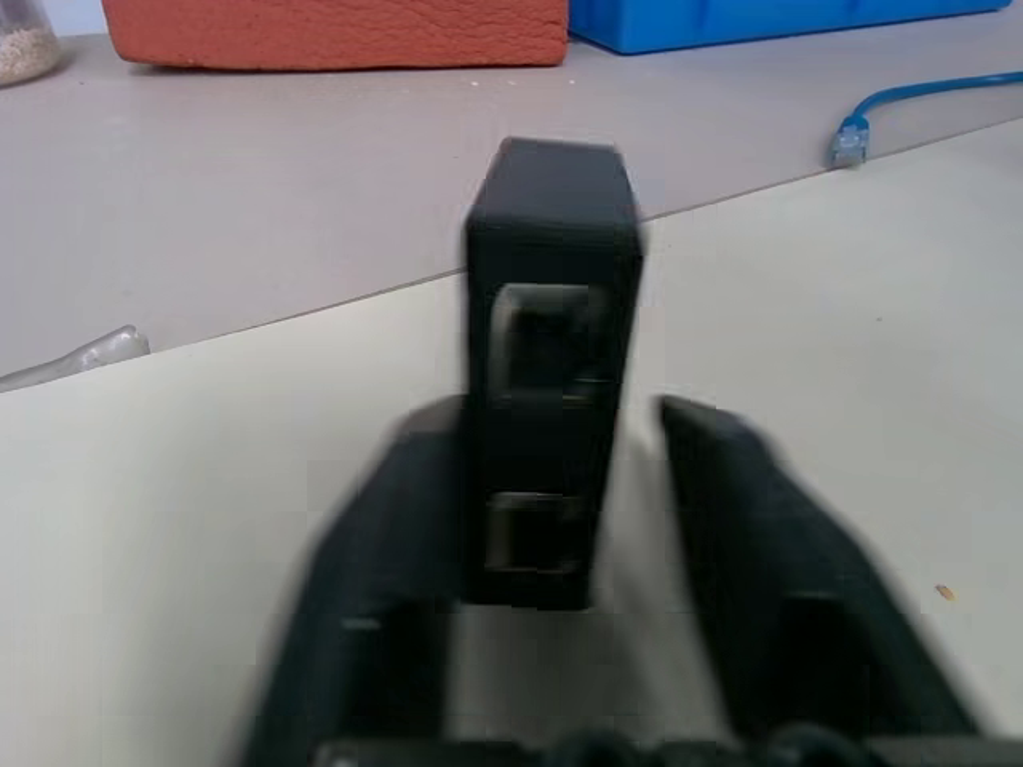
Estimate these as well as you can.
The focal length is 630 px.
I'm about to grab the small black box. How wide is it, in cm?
1.8
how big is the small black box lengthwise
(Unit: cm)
7.0
